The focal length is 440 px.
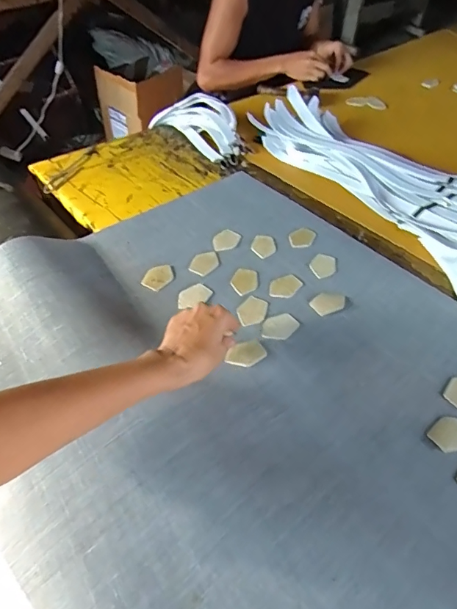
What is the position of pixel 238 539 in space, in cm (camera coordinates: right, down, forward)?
(0.9, 22.1, 41.7)

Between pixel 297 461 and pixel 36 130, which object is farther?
pixel 36 130

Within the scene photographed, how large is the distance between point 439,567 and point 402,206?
1.925 feet

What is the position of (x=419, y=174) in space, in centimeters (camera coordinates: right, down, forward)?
(37.5, -25.5, 87.4)

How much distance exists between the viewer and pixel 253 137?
988 mm

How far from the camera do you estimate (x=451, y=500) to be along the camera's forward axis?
47.1 centimetres

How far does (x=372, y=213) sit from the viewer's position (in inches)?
32.29

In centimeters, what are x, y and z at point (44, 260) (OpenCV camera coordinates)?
(-26.1, -6.3, 62.9)

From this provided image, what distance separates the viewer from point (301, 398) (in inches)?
21.34

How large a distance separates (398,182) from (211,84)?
2.486ft

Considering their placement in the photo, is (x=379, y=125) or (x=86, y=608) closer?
(x=86, y=608)

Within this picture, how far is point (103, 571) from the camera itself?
0.399 meters

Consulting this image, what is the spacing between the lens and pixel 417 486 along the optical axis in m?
0.476

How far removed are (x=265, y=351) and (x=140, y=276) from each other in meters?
0.225

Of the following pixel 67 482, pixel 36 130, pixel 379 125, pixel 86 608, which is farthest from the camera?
pixel 36 130

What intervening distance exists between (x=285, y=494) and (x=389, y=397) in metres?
0.190

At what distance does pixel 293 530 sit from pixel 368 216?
0.581 metres

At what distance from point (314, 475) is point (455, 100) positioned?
116.8 cm

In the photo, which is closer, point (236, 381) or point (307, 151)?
point (236, 381)

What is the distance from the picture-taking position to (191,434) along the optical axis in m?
0.471

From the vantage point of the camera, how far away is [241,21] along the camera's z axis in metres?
1.313

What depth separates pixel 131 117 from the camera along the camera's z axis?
2526 millimetres

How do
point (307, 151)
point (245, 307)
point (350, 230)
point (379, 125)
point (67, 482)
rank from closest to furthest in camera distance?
1. point (67, 482)
2. point (245, 307)
3. point (350, 230)
4. point (307, 151)
5. point (379, 125)
